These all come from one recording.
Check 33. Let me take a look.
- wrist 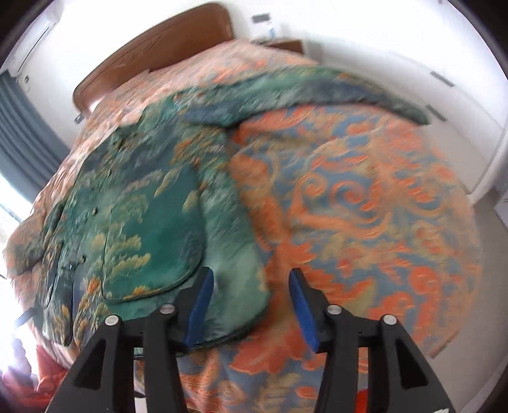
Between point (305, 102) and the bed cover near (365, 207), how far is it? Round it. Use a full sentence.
distance from the bed cover near (365, 207) to point (305, 102) is roughly 18 centimeters
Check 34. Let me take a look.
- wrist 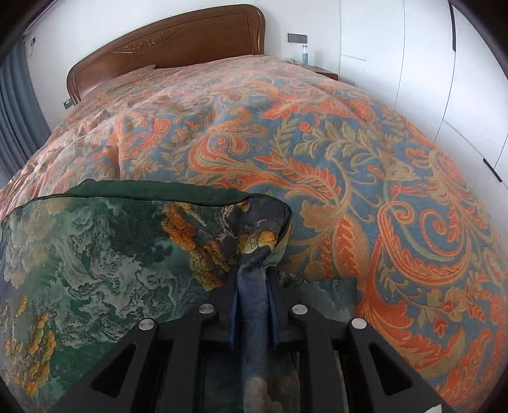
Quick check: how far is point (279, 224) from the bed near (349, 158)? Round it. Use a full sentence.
The straight-line distance between point (279, 224) and the bed near (349, 158) is 11 centimeters.
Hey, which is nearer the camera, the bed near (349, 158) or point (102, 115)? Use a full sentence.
In the depth comparison of the bed near (349, 158) and point (102, 115), the closer one is the bed near (349, 158).
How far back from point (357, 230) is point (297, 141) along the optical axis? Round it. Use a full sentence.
Behind point (357, 230), at a greater camera distance, sits point (297, 141), by 6 centimeters.
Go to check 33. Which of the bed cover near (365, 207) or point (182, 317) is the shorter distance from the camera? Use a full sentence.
Of the bed cover near (365, 207) and point (182, 317), the one in front from the camera's view is point (182, 317).
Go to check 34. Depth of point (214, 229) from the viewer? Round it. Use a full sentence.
The depth of point (214, 229) is 12 centimeters.
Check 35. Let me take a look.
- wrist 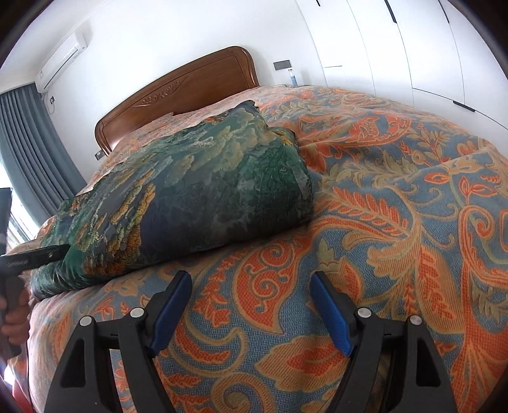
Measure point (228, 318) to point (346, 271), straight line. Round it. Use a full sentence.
Between point (228, 318) and point (346, 271), the distance is 7 centimeters.
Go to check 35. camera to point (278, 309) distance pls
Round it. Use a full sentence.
The camera's distance to point (278, 309) comes out to 10 centimeters.
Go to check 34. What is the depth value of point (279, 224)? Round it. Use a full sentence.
The distance between the lens and point (279, 224) is 11 centimeters.
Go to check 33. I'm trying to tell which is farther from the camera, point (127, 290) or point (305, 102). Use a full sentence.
Between point (127, 290) and point (305, 102), the object deeper in the scene is point (305, 102).
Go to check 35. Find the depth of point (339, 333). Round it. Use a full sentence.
The camera sees point (339, 333) at a depth of 7 centimeters.
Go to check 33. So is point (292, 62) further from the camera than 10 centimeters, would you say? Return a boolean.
True
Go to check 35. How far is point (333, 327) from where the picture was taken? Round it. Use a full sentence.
The z-distance from the camera to point (333, 327) is 7 centimeters.
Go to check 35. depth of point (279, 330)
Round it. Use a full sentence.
The camera's distance to point (279, 330) comes out to 9 centimeters.
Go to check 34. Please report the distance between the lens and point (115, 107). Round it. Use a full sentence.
From where the picture was taken, point (115, 107) is about 52 centimeters away.
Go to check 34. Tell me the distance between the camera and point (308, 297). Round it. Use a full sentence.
Point (308, 297) sits 11 centimeters from the camera.
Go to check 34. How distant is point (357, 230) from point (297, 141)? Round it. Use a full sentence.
Between point (297, 141) and point (357, 230), the distance is 11 centimeters.
